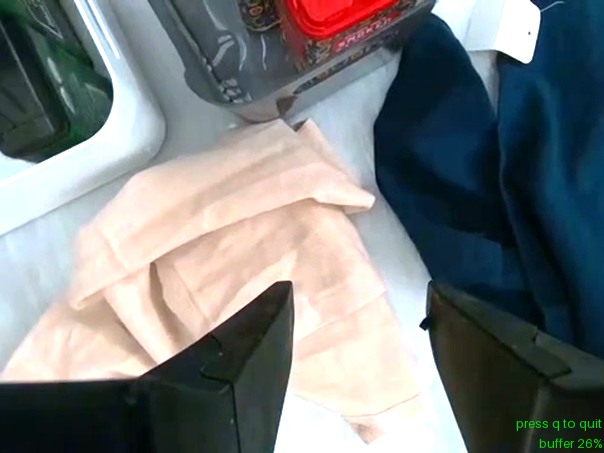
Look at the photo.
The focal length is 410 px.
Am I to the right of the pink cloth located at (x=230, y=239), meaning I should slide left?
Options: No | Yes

Yes

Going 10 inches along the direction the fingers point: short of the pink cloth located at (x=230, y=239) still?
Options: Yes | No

No

